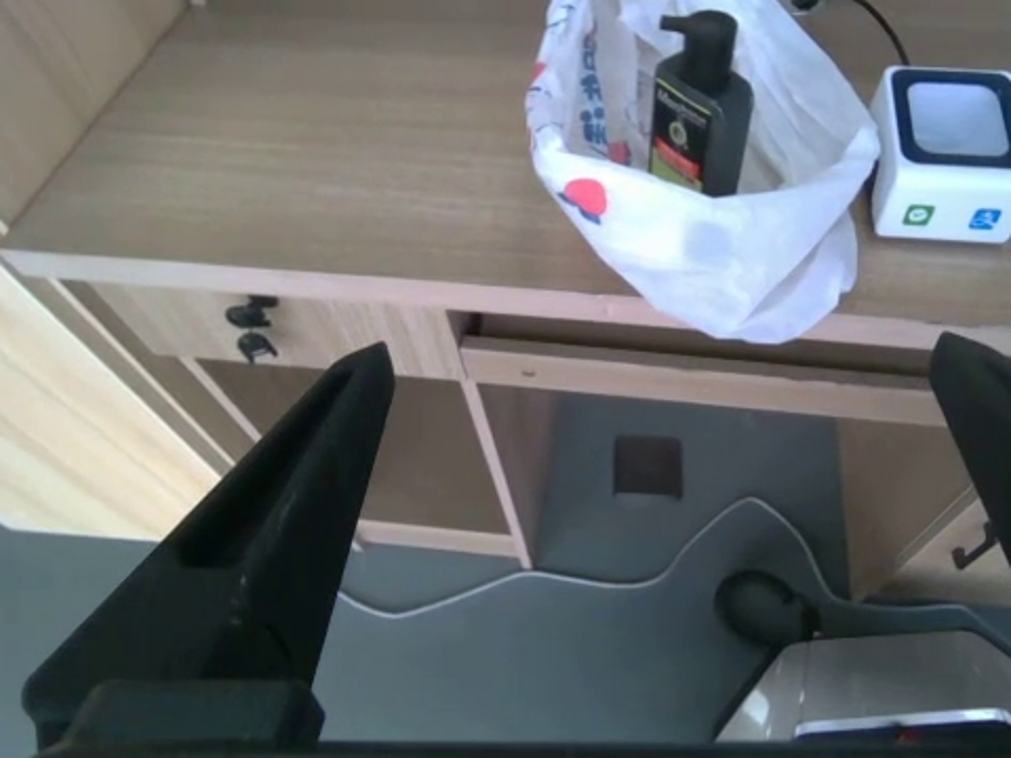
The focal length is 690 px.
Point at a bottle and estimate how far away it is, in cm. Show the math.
Position in the image: (704, 93)
Opposite edges: (655, 98), (750, 106)
Span in pixels = √((750 - 655)² + (106 - 98)²) = 95 px
True span ≈ 6.2 cm
Depth = focal length × true span / span in pixels = 690 × 6.2 / 95 = 45.0 cm
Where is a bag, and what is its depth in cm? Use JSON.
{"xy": [736, 262], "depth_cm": 39.3}
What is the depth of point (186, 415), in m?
0.717
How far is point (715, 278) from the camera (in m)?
0.395
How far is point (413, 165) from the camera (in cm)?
53.6
